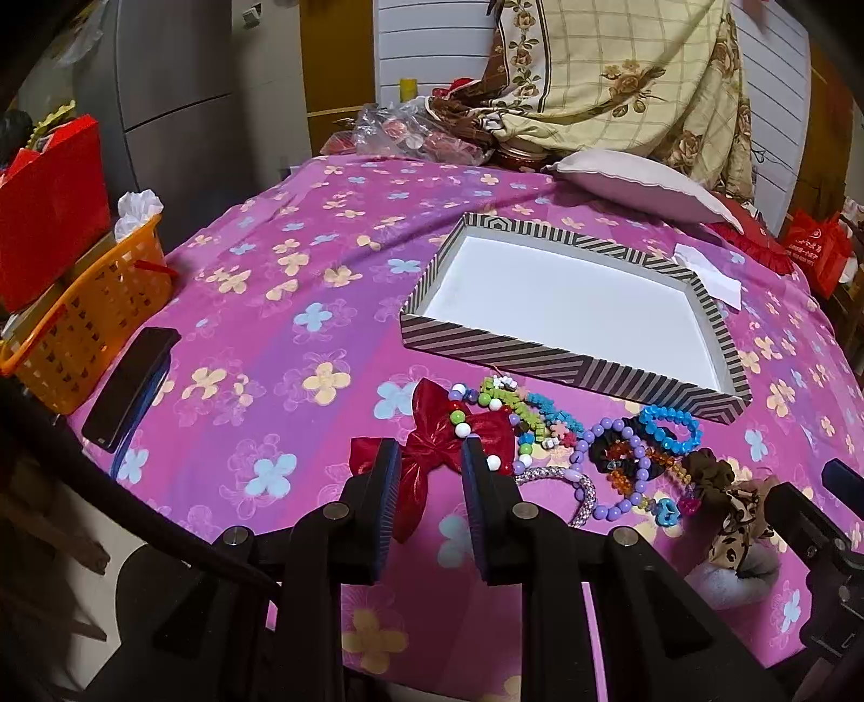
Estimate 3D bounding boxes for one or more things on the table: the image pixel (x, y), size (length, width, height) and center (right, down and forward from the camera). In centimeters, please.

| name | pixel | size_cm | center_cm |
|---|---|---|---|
| purple bead bracelet | [639, 447] | [6.6, 5.8, 1.8] | [12.5, 7.8, 19.4] |
| striped box lid | [419, 332] | [33.3, 8.9, 3.0] | [14.7, -0.2, 26.3] |

